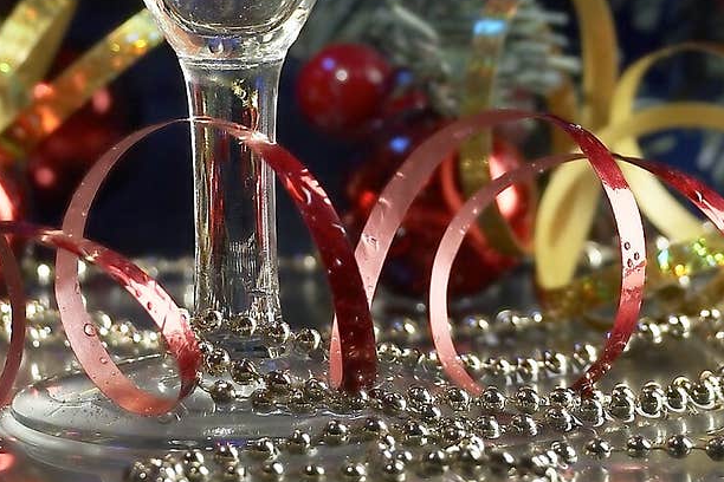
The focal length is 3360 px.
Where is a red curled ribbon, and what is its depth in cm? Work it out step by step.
Pixel: (439, 280)
Endpoints: (367, 223), (642, 238)
Span in the image = √((642 - 367)² + (238 - 223)²) = 275 px
Physical span ≈ 4.3 cm
Distance = focal length · physical span / span in the image = 3360 · 4.3 / 275 = 52.5 cm
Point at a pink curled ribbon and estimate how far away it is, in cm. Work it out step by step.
Pixel: (314, 221)
Endpoints: (57, 273), (353, 264)
Span in the image = √((353 - 57)² + (273 - 264)²) = 296 px
Physical span ≈ 4.5 cm
Distance = focal length · physical span / span in the image = 3360 · 4.5 / 296 = 51.1 cm
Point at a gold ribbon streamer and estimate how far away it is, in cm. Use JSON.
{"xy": [625, 135], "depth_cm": 60.0}
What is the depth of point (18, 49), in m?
0.596
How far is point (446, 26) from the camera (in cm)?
61.2
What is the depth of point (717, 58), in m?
0.663
